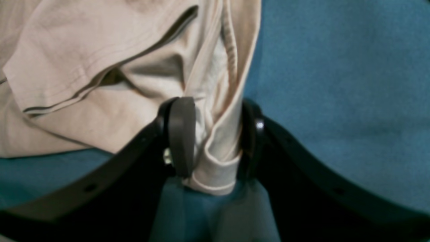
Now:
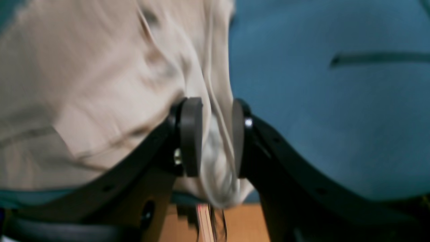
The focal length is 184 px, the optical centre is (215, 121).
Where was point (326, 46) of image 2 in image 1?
out of view
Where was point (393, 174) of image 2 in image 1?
out of view
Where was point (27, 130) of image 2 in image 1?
out of view
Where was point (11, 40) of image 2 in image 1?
out of view
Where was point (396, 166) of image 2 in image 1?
out of view
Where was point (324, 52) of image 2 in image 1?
out of view
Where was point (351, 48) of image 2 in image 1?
out of view
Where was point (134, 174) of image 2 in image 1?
on the gripper
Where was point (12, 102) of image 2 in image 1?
out of view
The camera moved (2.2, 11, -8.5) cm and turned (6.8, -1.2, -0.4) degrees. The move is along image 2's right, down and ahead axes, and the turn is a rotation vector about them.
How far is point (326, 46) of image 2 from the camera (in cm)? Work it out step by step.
Same point in image 1: out of view, so can't triangulate
Depth by eye ≈ 15.6 cm
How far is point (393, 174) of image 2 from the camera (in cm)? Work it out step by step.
Same point in image 1: out of view, so can't triangulate
Depth by eye ≈ 14.4 cm
